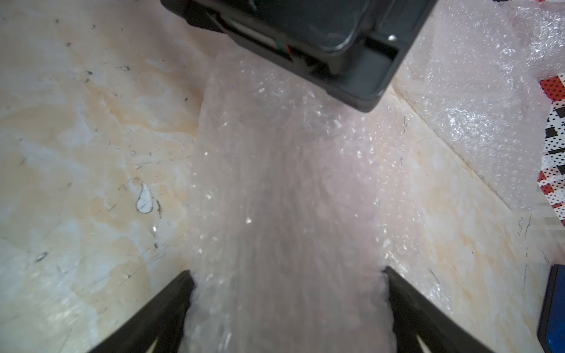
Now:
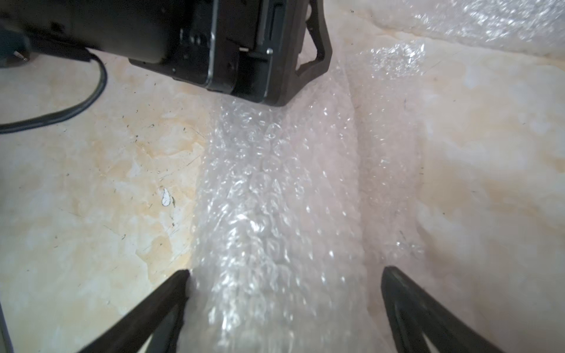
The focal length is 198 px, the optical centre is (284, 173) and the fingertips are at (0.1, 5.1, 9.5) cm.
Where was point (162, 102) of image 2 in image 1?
[148, 38]
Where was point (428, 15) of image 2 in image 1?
[429, 100]
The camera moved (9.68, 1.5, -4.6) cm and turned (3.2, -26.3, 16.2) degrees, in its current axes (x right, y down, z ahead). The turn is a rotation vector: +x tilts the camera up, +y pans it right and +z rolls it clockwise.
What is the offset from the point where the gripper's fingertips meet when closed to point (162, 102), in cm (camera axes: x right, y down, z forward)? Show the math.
In image 1: (148, 38)
Lens distortion: small
With the camera's turn undone = (148, 38) rotated by (-3.2, 26.3, -16.2) degrees = (234, 100)
Disparity in x = 234 - 162 = 72 px
Pixels from centre = 234 - 284 = -50 px
Depth = (focal length × move right - pixels from centre × move ahead) / disparity = (198 × 9.68 - (-50) × (-4.6)) / 72 = (1916.64 - 230) / 72 = 1686.64 / 72 = 23.4 cm
Right of the camera ≈ -14.5 cm
Down from the camera ≈ -7.9 cm
Offset = (right, down, depth) - fingertips = (-14.5, -7.9, 23.4) - (0.1, 5.1, 9.5) = (-14.6, -13.0, 13.9) cm
Between the fingers? no
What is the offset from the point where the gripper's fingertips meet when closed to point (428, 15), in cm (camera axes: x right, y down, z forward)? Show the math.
In image 1: (429, 100)
Lens distortion: small
With the camera's turn undone = (429, 100) rotated by (-3.2, 26.3, -16.2) degrees = (594, -8)
Disparity in x = 594 - 428 = 166 px
Pixels from centre = 594 - 284 = 310 px
Depth = (focal length × move right - pixels from centre × move ahead) / disparity = (198 × 9.68 - 310 × (-4.6)) / 166 = (1916.64 - (-1426)) / 166 = 3342.64 / 166 = 20.1 cm
Right of the camera ≈ 14.7 cm
Down from the camera ≈ -15.1 cm
Offset = (right, down, depth) - fingertips = (14.7, -15.1, 20.1) - (0.1, 5.1, 9.5) = (14.6, -20.2, 10.6) cm
Between the fingers? no
